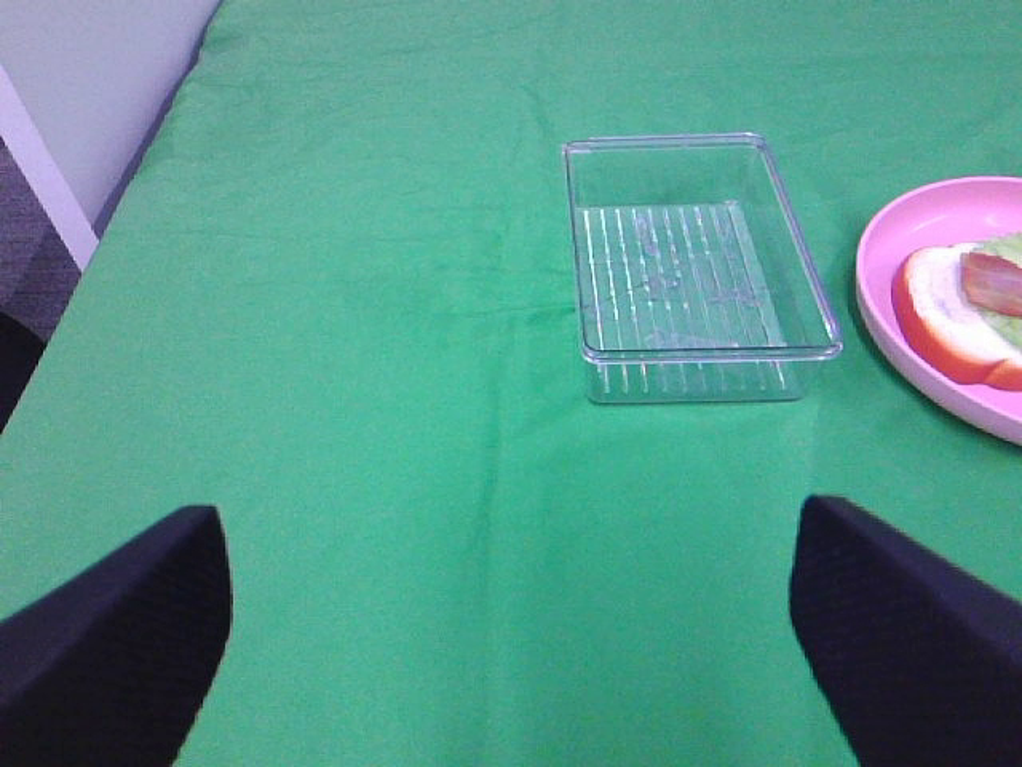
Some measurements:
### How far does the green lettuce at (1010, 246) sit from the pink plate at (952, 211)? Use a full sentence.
Between the pink plate at (952, 211) and the green lettuce at (1010, 246), the distance is 47mm.

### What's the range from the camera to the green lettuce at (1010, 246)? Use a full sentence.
The distance between the camera and the green lettuce at (1010, 246) comes out to 479mm.

